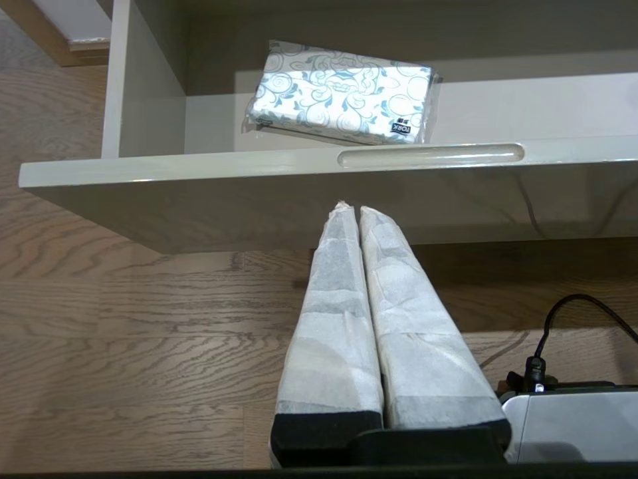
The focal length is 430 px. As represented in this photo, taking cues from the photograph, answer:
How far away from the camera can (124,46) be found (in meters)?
0.38

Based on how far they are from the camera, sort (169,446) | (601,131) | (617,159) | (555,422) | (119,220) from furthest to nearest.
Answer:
(169,446), (555,422), (601,131), (119,220), (617,159)

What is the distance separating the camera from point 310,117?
0.49m

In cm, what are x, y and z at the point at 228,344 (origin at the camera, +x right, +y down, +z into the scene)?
(-17.8, 20.8, 85.0)

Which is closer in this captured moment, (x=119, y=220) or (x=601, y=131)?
(x=119, y=220)

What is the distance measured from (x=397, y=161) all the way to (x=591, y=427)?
1.676ft

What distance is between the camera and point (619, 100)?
512 mm

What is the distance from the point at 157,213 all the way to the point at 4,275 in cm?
76.2

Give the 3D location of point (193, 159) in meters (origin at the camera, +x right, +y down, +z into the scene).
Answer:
(-0.085, -0.054, 0.295)

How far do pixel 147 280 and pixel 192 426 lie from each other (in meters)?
0.30

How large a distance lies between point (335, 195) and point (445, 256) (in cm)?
60.3

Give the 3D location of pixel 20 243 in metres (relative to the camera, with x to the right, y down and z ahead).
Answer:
(-0.640, 0.008, 0.916)

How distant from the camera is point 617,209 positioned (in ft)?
1.22

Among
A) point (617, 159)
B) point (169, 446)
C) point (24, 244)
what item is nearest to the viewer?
point (617, 159)

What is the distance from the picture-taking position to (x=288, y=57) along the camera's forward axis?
0.51 m

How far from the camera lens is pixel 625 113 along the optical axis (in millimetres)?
508

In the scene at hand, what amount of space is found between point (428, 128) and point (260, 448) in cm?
64.4

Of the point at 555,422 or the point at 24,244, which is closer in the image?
the point at 555,422

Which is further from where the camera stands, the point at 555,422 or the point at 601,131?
the point at 555,422

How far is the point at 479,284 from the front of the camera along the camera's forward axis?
858 mm

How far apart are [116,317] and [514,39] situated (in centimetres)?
84.0

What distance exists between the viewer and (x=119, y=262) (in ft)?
2.95

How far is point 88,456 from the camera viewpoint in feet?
2.65
